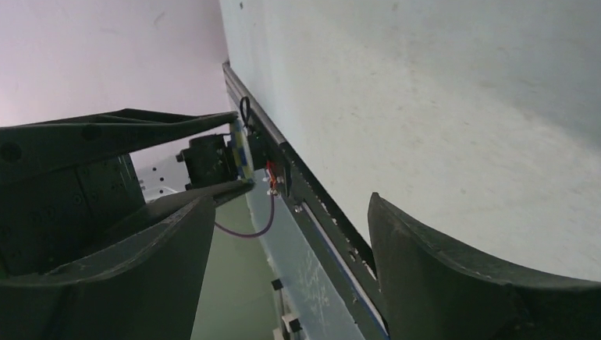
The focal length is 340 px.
- closest to lens, the spot at (x=41, y=51) or the spot at (x=341, y=75): the spot at (x=341, y=75)
- the spot at (x=341, y=75) to the spot at (x=139, y=88) dist: 606 millimeters
- distance camera to the spot at (x=55, y=233): 156 millimeters
- the spot at (x=5, y=260) camera distance: 133 millimeters
- distance from camera to the spot at (x=139, y=88): 734 millimeters
